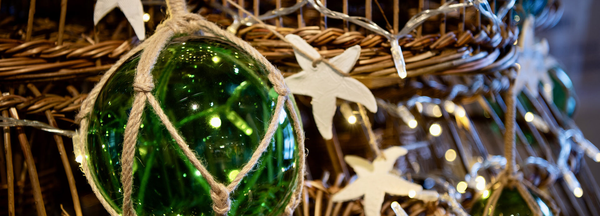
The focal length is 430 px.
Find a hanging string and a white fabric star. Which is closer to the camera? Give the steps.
Hanging string: pixel (510, 126), depth ~ 29.9 cm
White fabric star: pixel (327, 83), depth ~ 24.9 cm
Comparison: 24.9 < 29.9
Answer: white fabric star
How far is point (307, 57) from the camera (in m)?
0.243
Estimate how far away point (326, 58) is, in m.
0.251
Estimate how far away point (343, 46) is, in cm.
25.3
